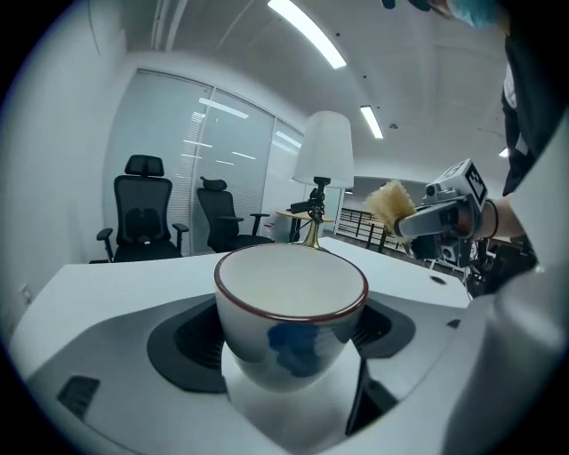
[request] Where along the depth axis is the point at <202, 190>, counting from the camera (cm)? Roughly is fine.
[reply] 123 cm
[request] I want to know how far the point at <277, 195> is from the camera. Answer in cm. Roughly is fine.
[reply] 239 cm
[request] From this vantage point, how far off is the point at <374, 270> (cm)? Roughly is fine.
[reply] 35 cm
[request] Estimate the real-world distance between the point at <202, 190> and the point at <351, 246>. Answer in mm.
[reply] 1415 mm
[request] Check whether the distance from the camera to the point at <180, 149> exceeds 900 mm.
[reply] yes
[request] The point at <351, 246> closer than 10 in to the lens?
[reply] no
